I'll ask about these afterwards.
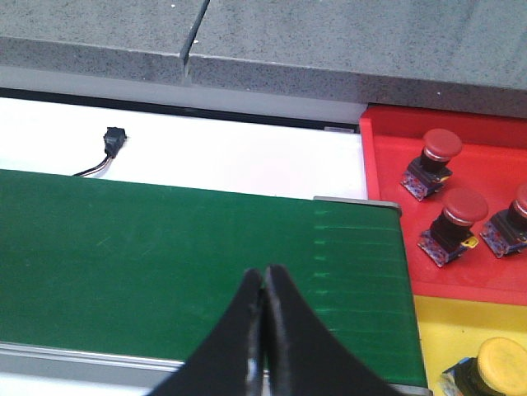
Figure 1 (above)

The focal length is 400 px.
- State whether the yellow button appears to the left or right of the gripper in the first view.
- Right.
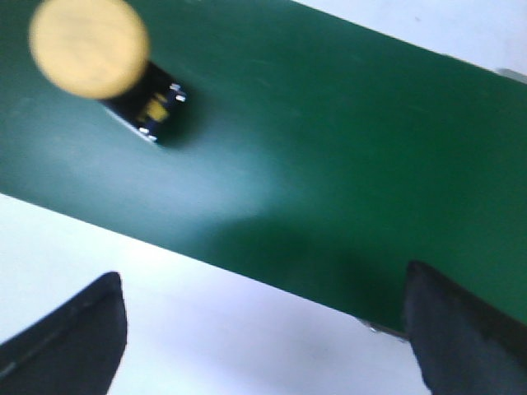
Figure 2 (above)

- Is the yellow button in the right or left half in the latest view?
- Left.
